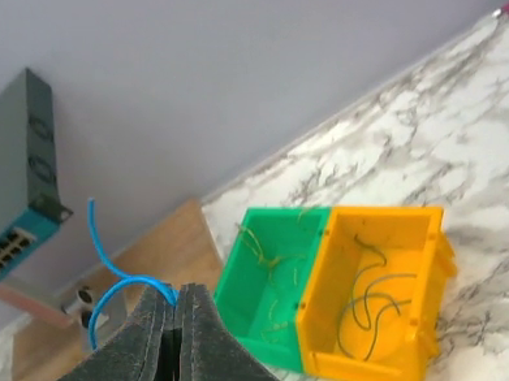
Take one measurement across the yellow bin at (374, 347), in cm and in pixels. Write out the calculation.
True span ≈ 12.8 cm
Opposite edges: (310, 276), (439, 305)
Span in pixels = √((439 − 310)² + (305 − 276)²) = 132 px
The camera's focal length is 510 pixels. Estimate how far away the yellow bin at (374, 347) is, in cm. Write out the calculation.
Depth = focal length × true span / span in pixels = 510 × 12.8 / 132 = 49.5 cm
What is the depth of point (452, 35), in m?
0.719
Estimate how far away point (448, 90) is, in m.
0.669
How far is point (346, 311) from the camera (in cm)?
57.8
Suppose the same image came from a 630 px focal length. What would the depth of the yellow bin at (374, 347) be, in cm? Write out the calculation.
Depth = focal length × true span / span in pixels = 630 × 12.8 / 132 = 61.1 cm
